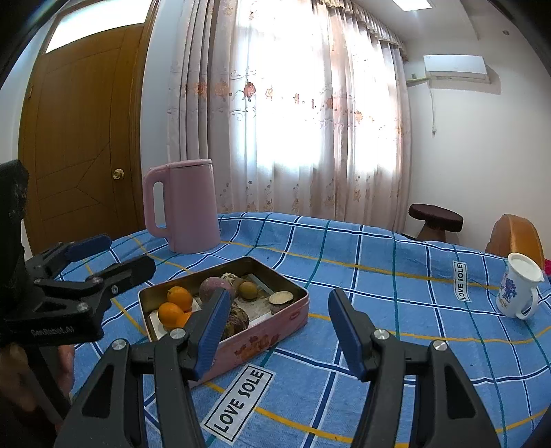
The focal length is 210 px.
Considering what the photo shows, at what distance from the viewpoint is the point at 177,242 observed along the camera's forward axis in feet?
1.512

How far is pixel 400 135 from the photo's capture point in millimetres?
1792

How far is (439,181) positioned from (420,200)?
34.1 centimetres

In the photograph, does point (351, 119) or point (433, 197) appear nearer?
point (351, 119)

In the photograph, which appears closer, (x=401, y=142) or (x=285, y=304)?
(x=285, y=304)

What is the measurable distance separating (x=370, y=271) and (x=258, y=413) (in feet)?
1.047

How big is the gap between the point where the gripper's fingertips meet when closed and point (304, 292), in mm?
145

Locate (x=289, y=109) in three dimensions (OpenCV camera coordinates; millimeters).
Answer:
(76, -797, 1149)

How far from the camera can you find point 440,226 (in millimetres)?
1530

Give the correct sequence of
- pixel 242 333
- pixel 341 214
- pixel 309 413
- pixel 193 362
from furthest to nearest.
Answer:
1. pixel 341 214
2. pixel 242 333
3. pixel 309 413
4. pixel 193 362

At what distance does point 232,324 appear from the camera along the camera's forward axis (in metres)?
0.224

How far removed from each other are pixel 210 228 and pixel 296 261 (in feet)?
0.720

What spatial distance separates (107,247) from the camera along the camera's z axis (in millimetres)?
173

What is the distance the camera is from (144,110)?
0.800 m

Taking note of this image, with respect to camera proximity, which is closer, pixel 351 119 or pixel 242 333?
pixel 242 333

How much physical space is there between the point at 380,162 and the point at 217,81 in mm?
1617

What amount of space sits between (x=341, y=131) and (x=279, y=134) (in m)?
0.521

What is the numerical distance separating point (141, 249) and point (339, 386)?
1.661 ft

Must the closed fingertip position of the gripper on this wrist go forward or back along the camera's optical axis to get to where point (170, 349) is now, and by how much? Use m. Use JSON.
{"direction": "back", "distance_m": 0.064}

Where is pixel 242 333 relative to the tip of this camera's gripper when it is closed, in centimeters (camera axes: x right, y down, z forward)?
(-3.6, 6.0, 6.7)

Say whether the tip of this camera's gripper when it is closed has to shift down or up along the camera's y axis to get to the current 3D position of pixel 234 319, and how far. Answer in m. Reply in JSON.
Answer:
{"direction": "down", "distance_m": 0.060}

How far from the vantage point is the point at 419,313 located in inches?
10.21

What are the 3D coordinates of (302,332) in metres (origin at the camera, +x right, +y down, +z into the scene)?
(0.032, 0.123, 0.253)

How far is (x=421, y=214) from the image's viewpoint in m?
1.647

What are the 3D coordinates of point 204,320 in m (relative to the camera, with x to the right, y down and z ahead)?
(-0.033, 0.038, 0.087)

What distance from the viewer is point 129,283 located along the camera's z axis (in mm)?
106

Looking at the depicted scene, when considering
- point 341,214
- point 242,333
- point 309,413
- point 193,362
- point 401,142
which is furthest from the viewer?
point 401,142
